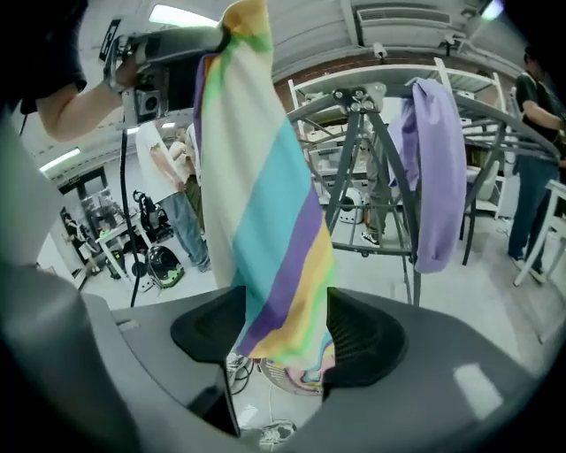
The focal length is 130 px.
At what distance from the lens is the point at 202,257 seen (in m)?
1.146

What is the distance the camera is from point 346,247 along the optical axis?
1.140 ft

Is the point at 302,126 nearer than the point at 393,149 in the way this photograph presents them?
No

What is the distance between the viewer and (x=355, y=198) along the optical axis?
1338 millimetres

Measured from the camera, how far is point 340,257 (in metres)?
1.047

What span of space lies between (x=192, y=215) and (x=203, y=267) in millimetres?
524

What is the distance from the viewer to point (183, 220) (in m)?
0.983

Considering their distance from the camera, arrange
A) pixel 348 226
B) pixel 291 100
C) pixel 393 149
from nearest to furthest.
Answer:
pixel 393 149 → pixel 348 226 → pixel 291 100

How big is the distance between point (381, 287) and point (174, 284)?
1.784 metres

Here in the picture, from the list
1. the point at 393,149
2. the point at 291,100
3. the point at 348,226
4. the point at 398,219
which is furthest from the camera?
the point at 291,100

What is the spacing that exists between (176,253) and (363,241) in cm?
252.2

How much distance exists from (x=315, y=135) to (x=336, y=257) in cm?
157.6

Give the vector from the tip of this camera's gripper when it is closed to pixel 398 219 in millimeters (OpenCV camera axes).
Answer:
(557, -67, 432)

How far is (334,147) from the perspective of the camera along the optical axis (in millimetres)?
1389

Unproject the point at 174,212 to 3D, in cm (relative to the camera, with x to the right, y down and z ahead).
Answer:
(-93.3, -8.3, 93.9)

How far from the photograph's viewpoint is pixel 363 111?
176 mm

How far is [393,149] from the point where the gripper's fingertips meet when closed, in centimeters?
27.2

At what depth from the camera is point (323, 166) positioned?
1605 mm

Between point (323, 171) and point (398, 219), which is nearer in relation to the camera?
point (398, 219)

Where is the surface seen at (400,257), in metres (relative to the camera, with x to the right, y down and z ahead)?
(0.901, 0.270, 0.846)

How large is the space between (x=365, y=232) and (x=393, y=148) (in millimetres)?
1212

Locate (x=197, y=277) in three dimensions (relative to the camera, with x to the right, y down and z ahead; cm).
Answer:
(-88.3, 55.2, 115.3)

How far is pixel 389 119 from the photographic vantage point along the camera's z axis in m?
1.052

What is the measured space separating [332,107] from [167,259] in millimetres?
2494
